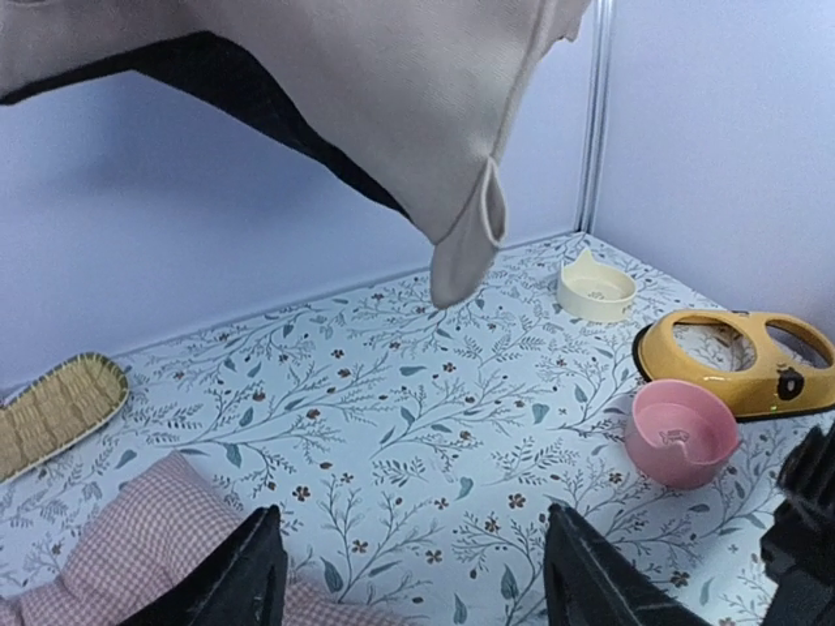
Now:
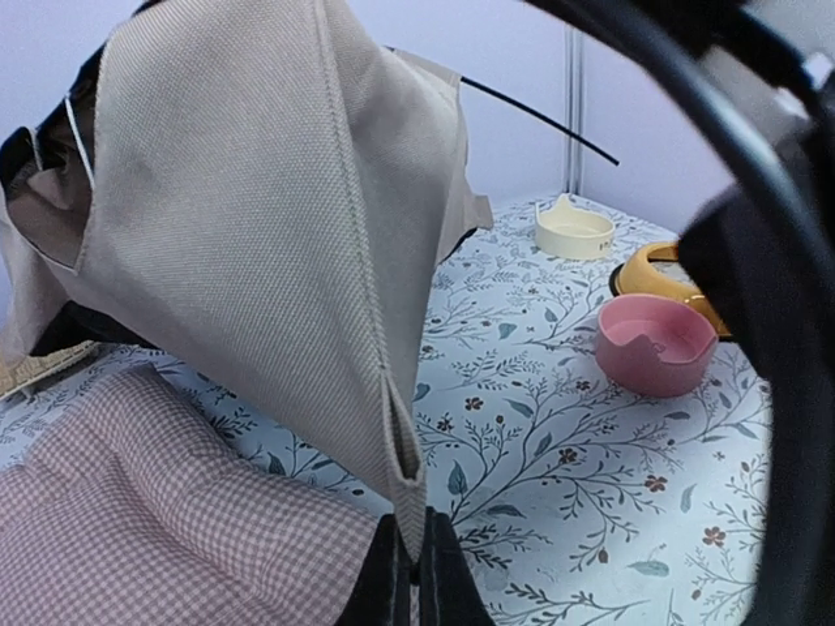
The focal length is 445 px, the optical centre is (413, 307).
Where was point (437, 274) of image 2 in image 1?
[463, 337]
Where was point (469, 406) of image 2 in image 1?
[512, 503]
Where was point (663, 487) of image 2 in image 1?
[686, 582]
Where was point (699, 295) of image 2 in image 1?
[722, 377]
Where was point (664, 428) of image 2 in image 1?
[688, 522]
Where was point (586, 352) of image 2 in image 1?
[616, 439]
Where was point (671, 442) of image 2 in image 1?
[693, 537]
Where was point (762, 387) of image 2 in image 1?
[771, 473]
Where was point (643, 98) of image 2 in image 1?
[668, 145]
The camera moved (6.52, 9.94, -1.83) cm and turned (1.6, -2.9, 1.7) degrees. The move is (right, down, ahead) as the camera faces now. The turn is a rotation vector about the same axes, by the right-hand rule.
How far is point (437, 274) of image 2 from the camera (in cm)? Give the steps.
Match in image 1: (463, 337)
Lens distortion: small
Without the rotation = (463, 337) rotated by (-1.6, 2.9, -1.7) degrees = (487, 348)
Parallax in y = 348 - 274 = 74 px
Pixels from centre = 348 - 307 = 41 px
Depth = (focal length × move down - pixels from centre × move ahead) / parallax = (445 × 9.94 - 41 × (-1.83)) / 74 = (4423.3 - (-75.03)) / 74 = 4498.33 / 74 = 60.8 cm
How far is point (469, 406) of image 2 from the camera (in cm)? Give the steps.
Match in image 1: (512, 503)
Lens distortion: too large to triangulate
Depth by eye ≈ 37.7 cm
